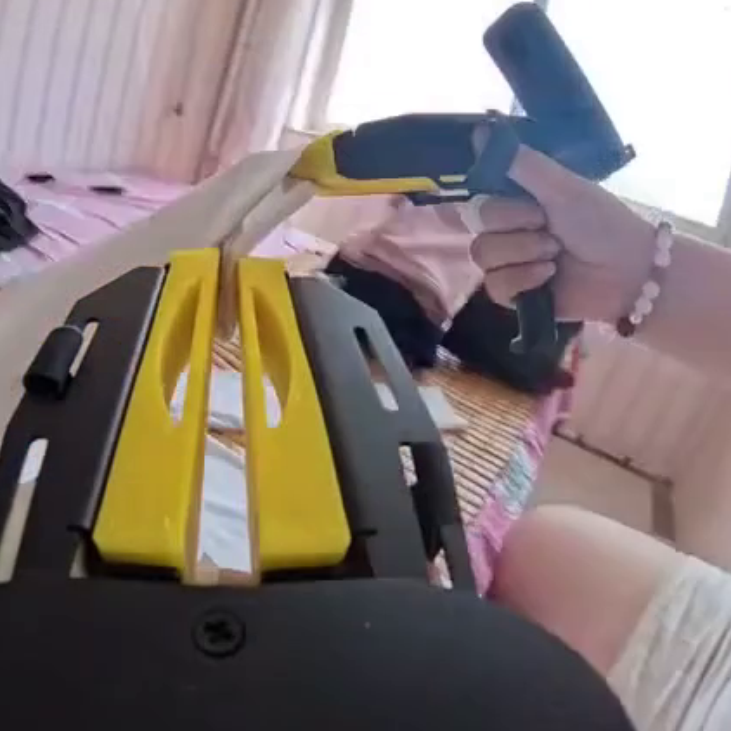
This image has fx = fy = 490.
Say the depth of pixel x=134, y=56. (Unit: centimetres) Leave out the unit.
174.8

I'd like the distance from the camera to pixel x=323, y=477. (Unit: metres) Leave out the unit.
0.077

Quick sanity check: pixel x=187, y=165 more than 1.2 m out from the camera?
yes

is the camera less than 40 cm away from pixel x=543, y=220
yes

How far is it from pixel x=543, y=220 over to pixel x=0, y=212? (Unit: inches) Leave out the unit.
48.9

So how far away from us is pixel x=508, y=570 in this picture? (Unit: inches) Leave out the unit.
25.1

